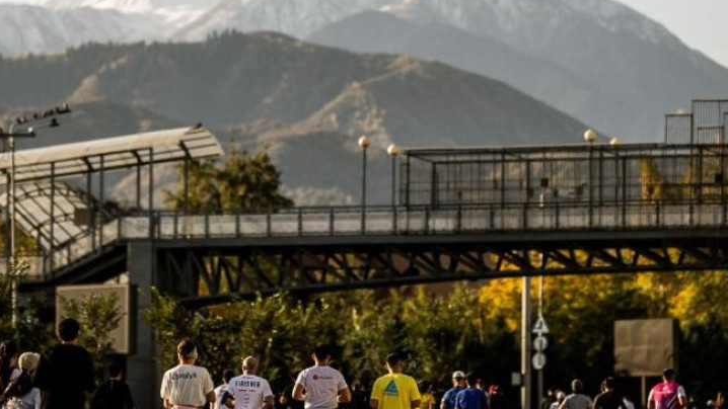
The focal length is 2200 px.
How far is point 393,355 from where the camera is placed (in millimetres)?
29510

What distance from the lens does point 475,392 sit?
39.5 metres

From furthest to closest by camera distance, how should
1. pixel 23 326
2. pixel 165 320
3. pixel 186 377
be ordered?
pixel 165 320 → pixel 23 326 → pixel 186 377

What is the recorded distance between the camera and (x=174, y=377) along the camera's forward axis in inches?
1000

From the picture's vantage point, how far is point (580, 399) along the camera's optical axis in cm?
4226

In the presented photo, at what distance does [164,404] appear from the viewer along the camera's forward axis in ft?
85.3

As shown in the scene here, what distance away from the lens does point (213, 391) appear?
25571 millimetres

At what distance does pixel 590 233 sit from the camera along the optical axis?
258 feet

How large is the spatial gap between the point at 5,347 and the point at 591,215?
5509 cm

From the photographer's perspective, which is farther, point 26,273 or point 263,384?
point 26,273

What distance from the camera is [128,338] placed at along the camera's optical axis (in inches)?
2504

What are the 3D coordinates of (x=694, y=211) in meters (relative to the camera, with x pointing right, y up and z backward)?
(11.91, -0.24, -79.06)

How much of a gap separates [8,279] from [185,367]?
120 ft

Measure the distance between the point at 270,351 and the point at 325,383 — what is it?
39.2 metres

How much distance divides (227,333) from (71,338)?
49170 mm

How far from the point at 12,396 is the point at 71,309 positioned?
4110cm

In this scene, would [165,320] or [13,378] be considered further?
[165,320]

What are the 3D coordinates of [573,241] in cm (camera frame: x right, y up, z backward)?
(756, -134, -7923)

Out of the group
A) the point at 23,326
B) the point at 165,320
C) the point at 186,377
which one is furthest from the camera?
the point at 165,320

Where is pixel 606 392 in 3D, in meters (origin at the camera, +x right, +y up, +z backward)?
(4.68, -3.63, -42.33)

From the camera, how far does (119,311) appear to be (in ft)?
212

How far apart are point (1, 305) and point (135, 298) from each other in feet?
19.7
